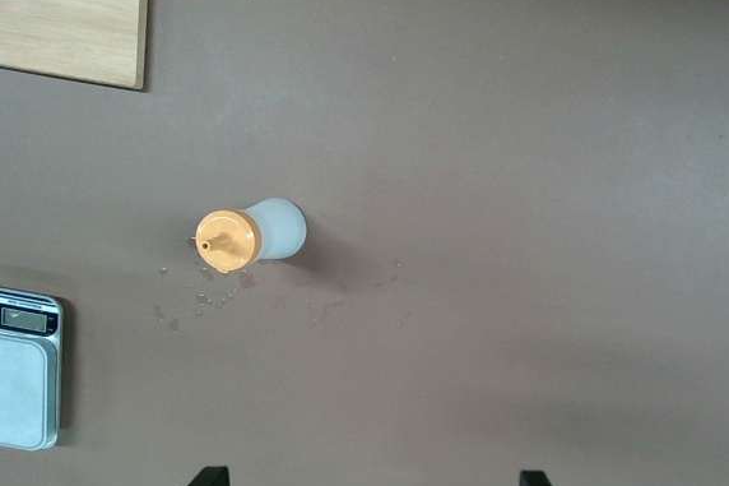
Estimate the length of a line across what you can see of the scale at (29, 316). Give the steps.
Physical size: about 19.7 cm
Edges: (31, 294), (31, 449)
Size in pixels = 449 - 294 = 155 px
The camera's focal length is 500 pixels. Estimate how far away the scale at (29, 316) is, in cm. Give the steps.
Depth = focal length * physical size / size in pixels = 500 * 19.7 / 155 = 63.5 cm
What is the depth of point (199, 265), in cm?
59.9
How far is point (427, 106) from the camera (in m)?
0.554
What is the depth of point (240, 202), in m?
0.582
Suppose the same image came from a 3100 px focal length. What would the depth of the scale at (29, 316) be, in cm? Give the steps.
Depth = focal length * physical size / size in pixels = 3100 * 19.7 / 155 = 394.0 cm
